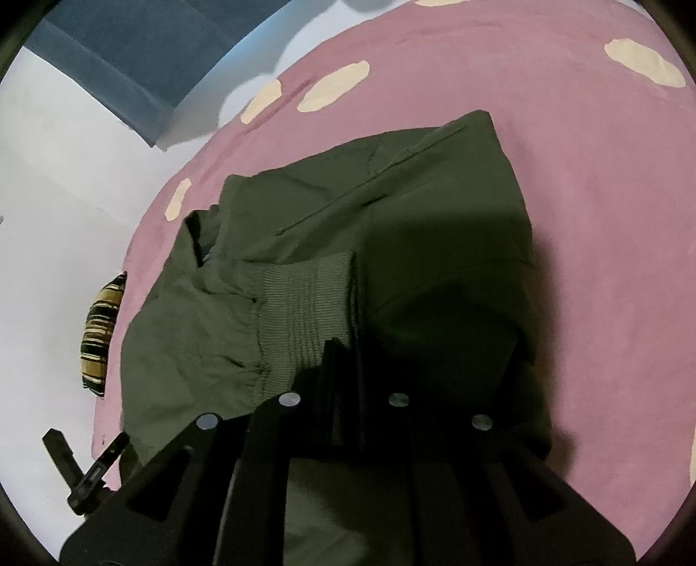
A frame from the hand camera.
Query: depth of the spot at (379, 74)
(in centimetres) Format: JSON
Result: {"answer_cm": 21.6}
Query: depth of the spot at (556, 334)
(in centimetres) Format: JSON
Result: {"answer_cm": 7.6}
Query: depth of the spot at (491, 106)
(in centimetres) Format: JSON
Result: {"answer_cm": 12.8}
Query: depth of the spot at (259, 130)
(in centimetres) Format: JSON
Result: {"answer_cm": 32.7}
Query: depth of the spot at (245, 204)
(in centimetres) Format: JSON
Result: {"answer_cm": 21.5}
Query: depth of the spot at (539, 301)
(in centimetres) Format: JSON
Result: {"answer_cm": 8.4}
